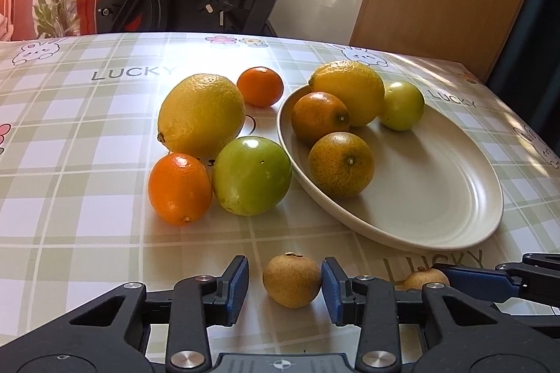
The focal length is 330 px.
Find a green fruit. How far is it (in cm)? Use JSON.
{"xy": [252, 175], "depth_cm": 17.0}
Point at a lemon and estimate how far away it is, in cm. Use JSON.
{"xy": [350, 92], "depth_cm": 23.8}
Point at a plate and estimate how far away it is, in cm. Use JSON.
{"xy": [433, 189], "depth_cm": 24.0}
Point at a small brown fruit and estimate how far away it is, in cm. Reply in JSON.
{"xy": [292, 280], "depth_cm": 13.9}
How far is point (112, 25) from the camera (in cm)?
96.0
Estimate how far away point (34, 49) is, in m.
0.303
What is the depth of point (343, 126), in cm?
21.9
